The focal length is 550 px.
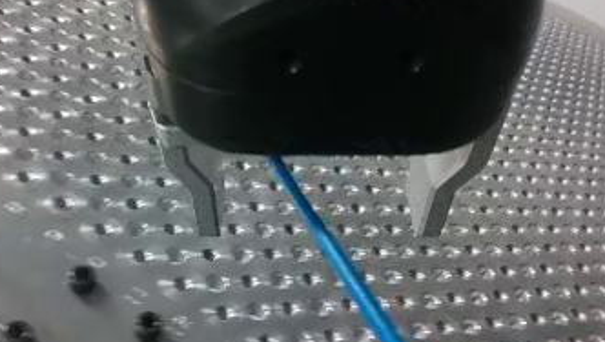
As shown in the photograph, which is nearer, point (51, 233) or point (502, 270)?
point (51, 233)

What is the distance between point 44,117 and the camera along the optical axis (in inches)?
10.06

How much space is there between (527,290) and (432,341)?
75mm

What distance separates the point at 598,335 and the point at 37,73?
30.8 centimetres

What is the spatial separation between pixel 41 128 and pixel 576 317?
0.902 feet

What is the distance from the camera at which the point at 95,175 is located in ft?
0.789

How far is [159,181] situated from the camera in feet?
0.832

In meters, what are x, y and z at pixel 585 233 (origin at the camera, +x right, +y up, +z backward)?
(0.170, -0.038, -0.341)

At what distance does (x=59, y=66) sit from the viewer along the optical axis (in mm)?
291

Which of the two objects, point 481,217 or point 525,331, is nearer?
point 525,331

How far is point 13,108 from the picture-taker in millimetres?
252

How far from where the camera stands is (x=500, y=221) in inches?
12.62

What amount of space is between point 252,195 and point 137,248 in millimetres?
65

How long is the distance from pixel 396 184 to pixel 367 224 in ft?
0.141

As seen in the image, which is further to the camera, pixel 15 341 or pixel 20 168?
pixel 20 168

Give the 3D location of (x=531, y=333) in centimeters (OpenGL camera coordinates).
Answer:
(10.7, -7.6, -26.2)

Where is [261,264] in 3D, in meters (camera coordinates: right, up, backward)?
(-0.018, -0.040, -0.236)

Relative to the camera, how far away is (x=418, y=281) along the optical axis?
26.8 cm

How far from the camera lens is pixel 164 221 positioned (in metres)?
0.235

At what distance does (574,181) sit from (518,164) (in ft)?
0.139

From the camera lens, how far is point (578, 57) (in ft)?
1.901

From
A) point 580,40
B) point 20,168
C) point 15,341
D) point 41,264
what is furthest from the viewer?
point 580,40

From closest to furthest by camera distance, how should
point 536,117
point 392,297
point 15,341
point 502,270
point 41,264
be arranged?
point 15,341 < point 41,264 < point 392,297 < point 502,270 < point 536,117
